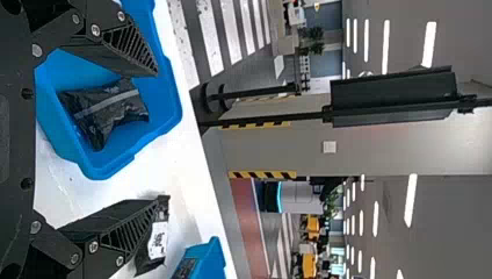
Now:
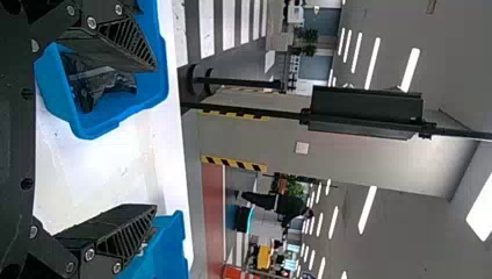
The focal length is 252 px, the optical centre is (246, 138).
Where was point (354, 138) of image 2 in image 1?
[383, 127]
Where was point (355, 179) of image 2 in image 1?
[392, 170]
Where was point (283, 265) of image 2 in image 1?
[330, 271]
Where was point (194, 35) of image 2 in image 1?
[201, 54]
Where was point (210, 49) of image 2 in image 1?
[219, 65]
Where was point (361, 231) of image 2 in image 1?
[408, 224]
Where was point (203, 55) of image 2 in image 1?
[213, 72]
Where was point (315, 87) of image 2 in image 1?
[332, 82]
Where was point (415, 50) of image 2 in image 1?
[431, 23]
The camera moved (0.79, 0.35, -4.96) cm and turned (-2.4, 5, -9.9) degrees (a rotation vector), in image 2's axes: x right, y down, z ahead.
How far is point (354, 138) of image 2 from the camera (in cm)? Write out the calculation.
Match in image 1: (383, 127)
Lens distortion: small
With the camera's turn undone = (383, 127) rotated by (2.4, -5, 9.9) degrees = (357, 138)
Parallax in x = 357 − 354 = 3 px, too small to triangulate
Estimated depth ≈ 249.3 cm
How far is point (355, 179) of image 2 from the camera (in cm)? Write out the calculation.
Match in image 1: (392, 170)
Lens distortion: small
With the camera's turn undone = (392, 170) rotated by (2.4, -5, 9.9) degrees = (357, 180)
Parallax in x = 357 − 355 = 2 px, too small to triangulate
Estimated depth ≈ 266.5 cm
